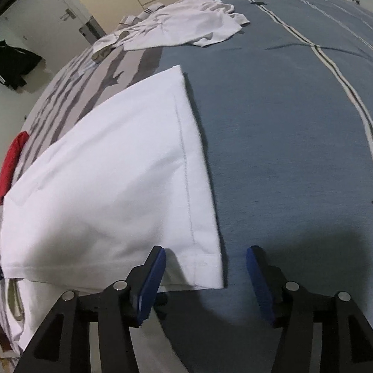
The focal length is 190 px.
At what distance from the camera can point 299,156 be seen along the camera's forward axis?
111 mm

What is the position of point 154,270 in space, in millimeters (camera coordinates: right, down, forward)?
(-17, 43, 89)

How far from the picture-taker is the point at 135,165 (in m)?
0.15

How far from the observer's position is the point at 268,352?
71 millimetres

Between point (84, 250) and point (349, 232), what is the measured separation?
0.680 feet

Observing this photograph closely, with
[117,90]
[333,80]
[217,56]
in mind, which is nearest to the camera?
[333,80]

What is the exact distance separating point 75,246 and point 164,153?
0.12m

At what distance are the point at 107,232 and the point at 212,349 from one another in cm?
11.8

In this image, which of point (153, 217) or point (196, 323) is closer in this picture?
point (196, 323)

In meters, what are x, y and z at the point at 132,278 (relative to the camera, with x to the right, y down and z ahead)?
(-0.027, 0.044, 0.079)

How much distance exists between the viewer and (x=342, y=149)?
9.9cm

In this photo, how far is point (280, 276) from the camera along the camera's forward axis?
73 millimetres

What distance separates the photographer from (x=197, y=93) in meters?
0.17

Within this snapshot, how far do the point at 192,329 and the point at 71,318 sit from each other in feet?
0.26

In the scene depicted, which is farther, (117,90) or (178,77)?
(117,90)

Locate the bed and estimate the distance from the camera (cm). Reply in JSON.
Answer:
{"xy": [294, 129], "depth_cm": 11.9}

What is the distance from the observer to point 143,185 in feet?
0.46

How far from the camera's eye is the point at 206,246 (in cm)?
11.0
